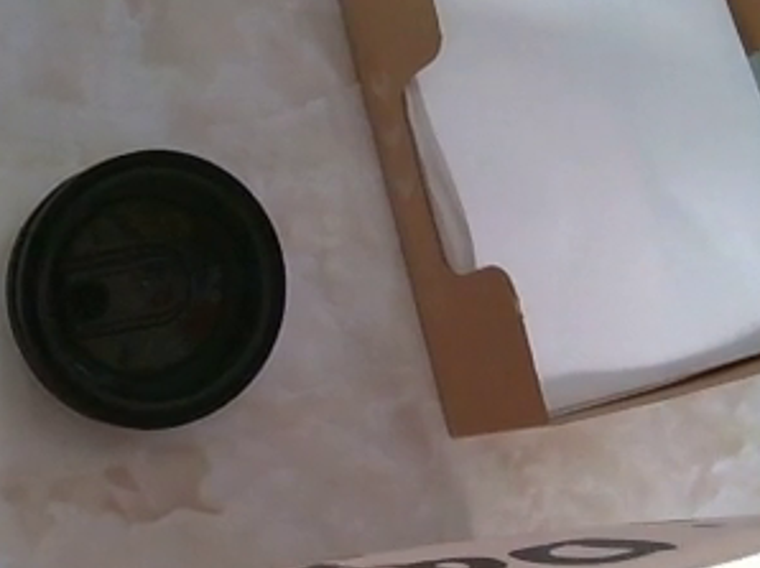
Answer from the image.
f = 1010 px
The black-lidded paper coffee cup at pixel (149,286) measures 9.4 centimetres across.
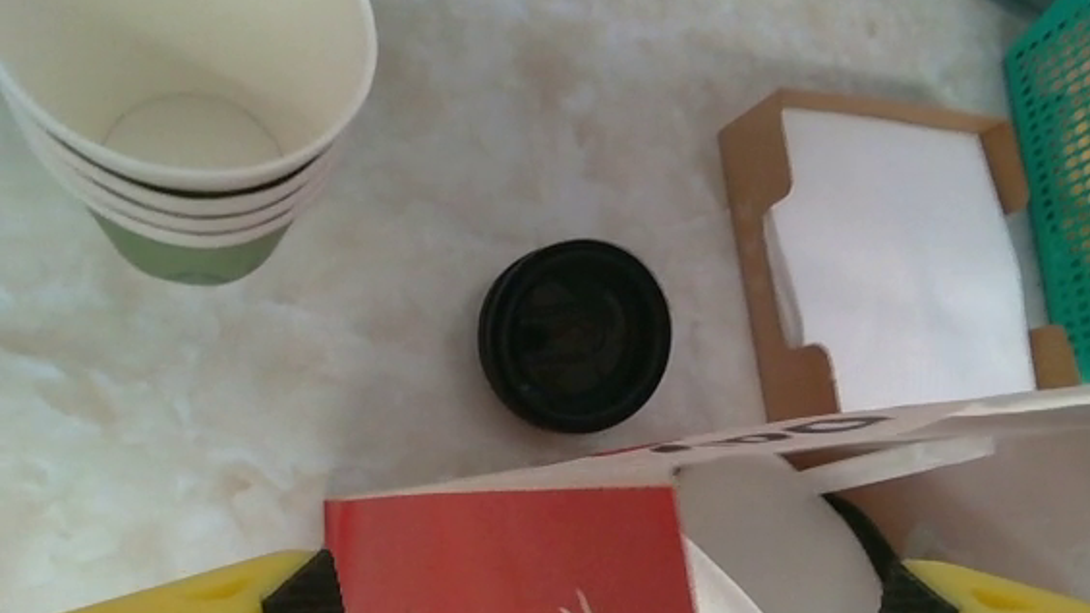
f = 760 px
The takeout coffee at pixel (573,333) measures 9.5 centimetres across.
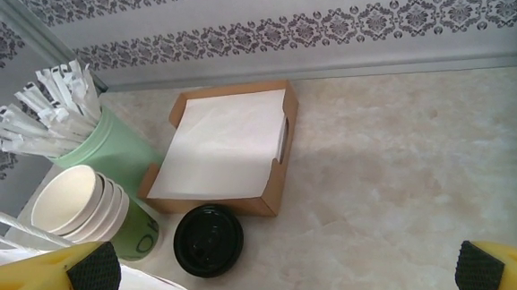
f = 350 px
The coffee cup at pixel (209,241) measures 9.4 centimetres across.
